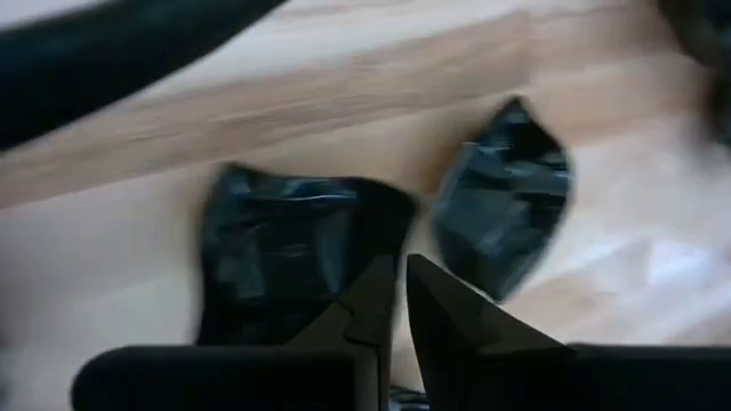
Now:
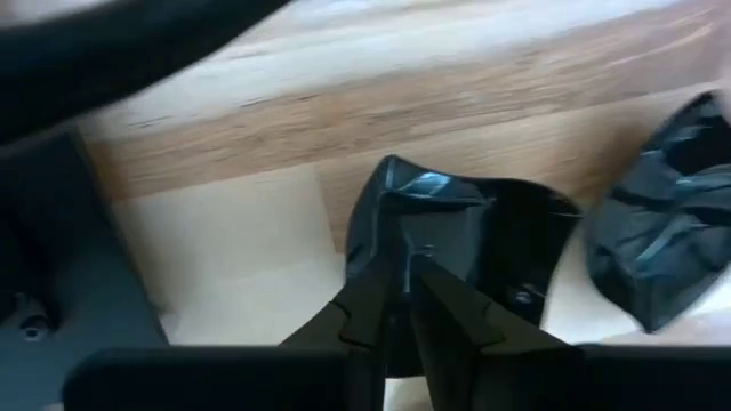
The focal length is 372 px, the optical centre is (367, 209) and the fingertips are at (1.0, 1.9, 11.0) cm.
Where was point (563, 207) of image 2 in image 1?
[404, 202]
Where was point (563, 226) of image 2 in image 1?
[404, 221]
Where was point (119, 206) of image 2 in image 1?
out of view
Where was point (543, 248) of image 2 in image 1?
[390, 241]
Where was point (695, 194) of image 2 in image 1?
[523, 182]
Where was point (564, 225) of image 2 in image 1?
[405, 220]
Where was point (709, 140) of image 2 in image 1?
[524, 137]
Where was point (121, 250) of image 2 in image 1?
out of view
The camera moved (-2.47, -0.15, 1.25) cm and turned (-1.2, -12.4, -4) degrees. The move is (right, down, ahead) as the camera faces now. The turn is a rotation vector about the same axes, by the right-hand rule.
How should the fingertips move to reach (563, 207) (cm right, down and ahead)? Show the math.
Match in image 1: (404, 202)
Lens distortion: small
Without the rotation = (404, 202) rotated by (1.2, 12.4, 4) degrees = (489, 199)
Shift in x = 489 - 563 = -74 px
Pixels from centre = 489 - 367 = 122 px
Depth = (focal length * move right - pixels from centre * move ahead) / shift = (372 * (-2.47) - 122 * 1.25) / (-74) = (-918.84 - 152.5) / (-74) = -1071.34 / (-74) = 14.5 cm
Right of the camera = (x - centre x) * depth / focal length = (563 - 367) * 14.5 / 372 = 7.6 cm
Down from the camera = (y - centre y) * depth / focal length = (207 - 209) * 14.5 / 372 = -0.1 cm
From the fingertips = (right, down, depth) - fingertips = (7.6, -0.1, 14.5) - (1.0, 1.9, 11.0) = (6.6, -2.0, 3.5) cm
If I closed now, would that point be between the fingertips? no
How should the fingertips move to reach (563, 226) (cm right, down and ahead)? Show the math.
Match in image 1: (404, 221)
Lens distortion: small
Without the rotation = (404, 221) rotated by (1.2, 12.4, 4) degrees = (488, 219)
Shift in x = 488 - 563 = -75 px
Pixels from centre = 488 - 367 = 121 px
Depth = (focal length * move right - pixels from centre * move ahead) / shift = (372 * (-2.47) - 121 * 1.25) / (-75) = (-918.84 - 151.25) / (-75) = -1070.09 / (-75) = 14.3 cm
Right of the camera = (x - centre x) * depth / focal length = (563 - 367) * 14.3 / 372 = 7.5 cm
Down from the camera = (y - centre y) * depth / focal length = (226 - 209) * 14.3 / 372 = 0.7 cm
From the fingertips = (right, down, depth) - fingertips = (7.5, 0.7, 14.3) - (1.0, 1.9, 11.0) = (6.5, -1.2, 3.3) cm
If I closed now, would that point be between the fingertips? no
